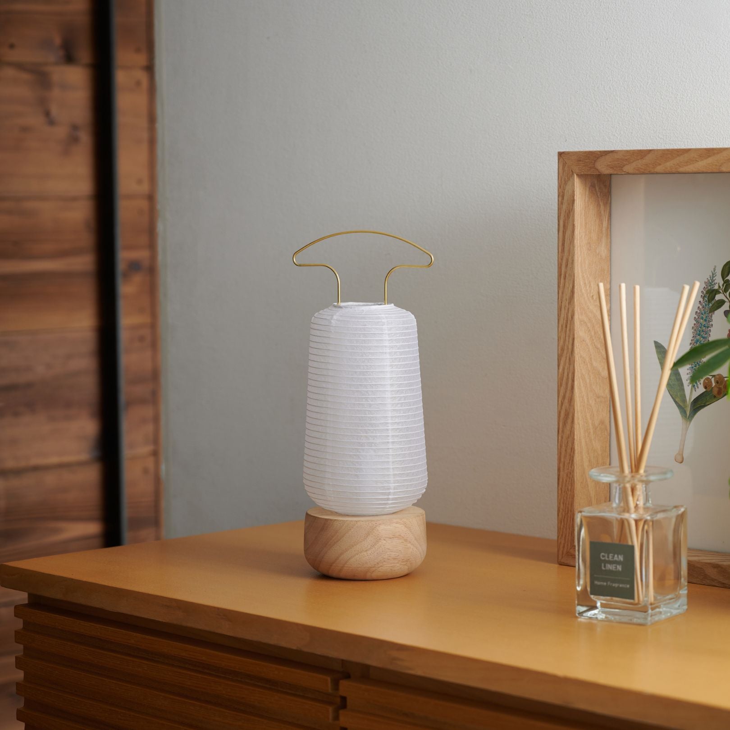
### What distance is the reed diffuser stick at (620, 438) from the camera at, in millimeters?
Somewhere near 1166 millimeters.

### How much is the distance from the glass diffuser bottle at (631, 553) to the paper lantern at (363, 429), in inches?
Close to 10.1 inches.

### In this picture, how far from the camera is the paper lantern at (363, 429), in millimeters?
Depth: 1288 millimeters.

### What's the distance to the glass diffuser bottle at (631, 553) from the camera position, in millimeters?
1142 millimeters.

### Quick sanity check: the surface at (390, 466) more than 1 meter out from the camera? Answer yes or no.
Yes

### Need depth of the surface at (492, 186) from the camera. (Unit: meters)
Roughly 1.478 meters.

